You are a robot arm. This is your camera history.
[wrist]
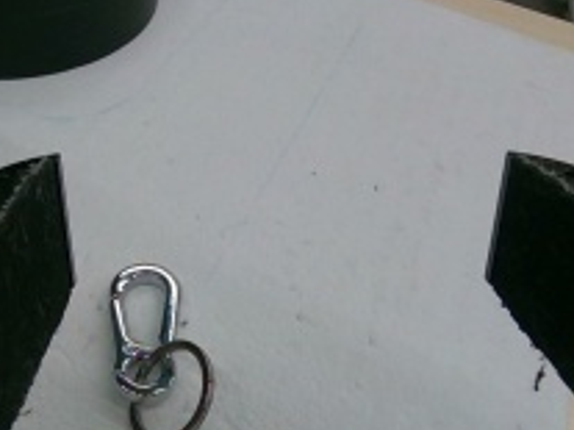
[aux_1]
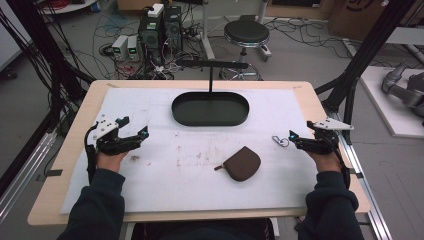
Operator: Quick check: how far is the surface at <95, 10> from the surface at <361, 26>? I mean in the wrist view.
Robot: Looks like 14.5 cm.
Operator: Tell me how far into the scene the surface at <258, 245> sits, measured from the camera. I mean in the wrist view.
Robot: Maybe 21.8 cm.
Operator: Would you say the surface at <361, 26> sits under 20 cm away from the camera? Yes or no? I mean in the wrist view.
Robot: No.
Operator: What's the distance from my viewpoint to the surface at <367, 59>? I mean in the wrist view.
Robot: That's 31.1 cm.
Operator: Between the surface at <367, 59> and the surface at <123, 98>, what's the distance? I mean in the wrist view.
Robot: Somewhere around 12.6 cm.
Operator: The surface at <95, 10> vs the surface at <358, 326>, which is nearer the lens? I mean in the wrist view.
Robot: The surface at <358, 326> sits closer.
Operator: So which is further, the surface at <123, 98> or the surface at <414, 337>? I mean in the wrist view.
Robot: My answer is the surface at <123, 98>.
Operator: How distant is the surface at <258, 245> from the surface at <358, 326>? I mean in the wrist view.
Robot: approx 4.5 cm
